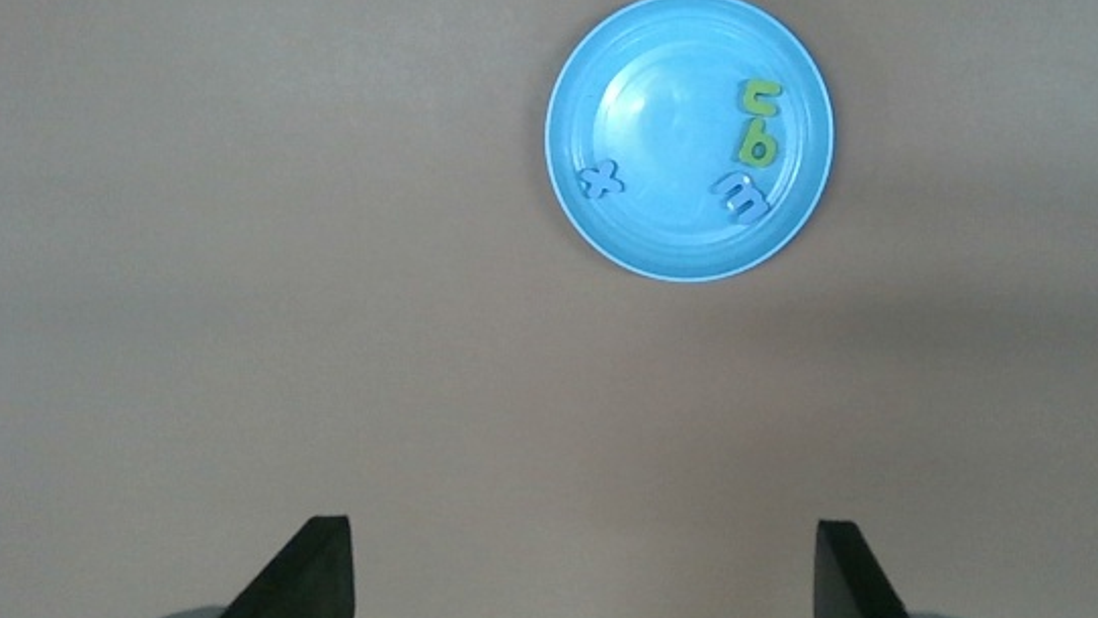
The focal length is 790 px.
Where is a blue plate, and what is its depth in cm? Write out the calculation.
Location: (691, 116)
Edge pixels: (545, 136), (833, 136)
Size in pixels = 833 − 545 = 288 px
Physical size ≈ 20.0 cm
Distance from the camera = focal length × physical size ÷ size in pixels = 790 × 20.0 ÷ 288 = 54.9 cm
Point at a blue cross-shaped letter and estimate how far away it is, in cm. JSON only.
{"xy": [600, 183], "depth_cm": 56.8}
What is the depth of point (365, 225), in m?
0.593
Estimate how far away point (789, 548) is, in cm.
62.9
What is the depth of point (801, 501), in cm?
62.0
